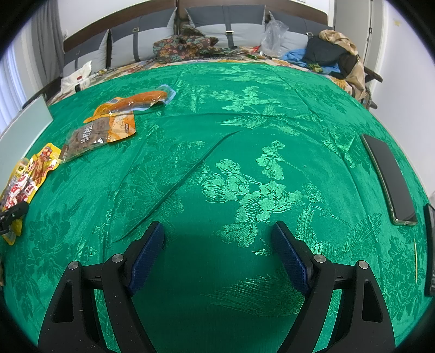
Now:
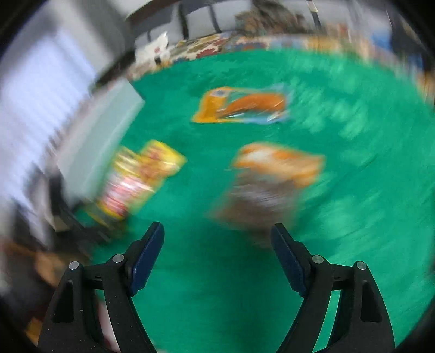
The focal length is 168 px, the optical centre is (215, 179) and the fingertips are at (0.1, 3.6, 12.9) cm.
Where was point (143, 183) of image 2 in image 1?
[32, 180]
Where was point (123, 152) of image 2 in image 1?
[23, 161]
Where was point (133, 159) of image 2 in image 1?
[28, 163]
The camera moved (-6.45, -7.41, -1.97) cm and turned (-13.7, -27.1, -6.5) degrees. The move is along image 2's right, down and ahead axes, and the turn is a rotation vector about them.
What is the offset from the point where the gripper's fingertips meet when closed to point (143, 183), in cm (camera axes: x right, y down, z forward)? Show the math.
Same point in image 1: (32, 180)
Lens distortion: large, but it has little effect on this depth
Without the rotation = (32, 180) rotated by (13.7, 27.1, 6.5) degrees = (152, 132)
Disparity in y = 132 - 183 = -51 px
Pixels from centre = 132 - 179 = -47 px
Depth = (focal length * move down - pixels from centre * move ahead) / disparity = (168 * (-7.41) - (-47) * (-1.97)) / (-51) = (-1244.88 - 92.59) / (-51) = -1337.47 / (-51) = 26.2 cm
Right of the camera ~ -11.9 cm
Down from the camera ~ 0.6 cm
Offset = (right, down, depth) - fingertips = (-11.9, 0.6, 26.2) - (0.1, 3.6, 12.9) = (-12.0, -3.0, 13.3) cm
Between the fingers? no
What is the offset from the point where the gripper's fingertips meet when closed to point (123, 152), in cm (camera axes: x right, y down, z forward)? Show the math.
Same point in image 1: (23, 161)
Lens distortion: too large to triangulate
Depth ~ 29.7 cm
Right of the camera ~ -18.5 cm
Down from the camera ~ -5.6 cm
Offset = (right, down, depth) - fingertips = (-18.5, -5.6, 29.7) - (0.1, 3.6, 12.9) = (-18.6, -9.2, 16.8) cm
Between the fingers? no
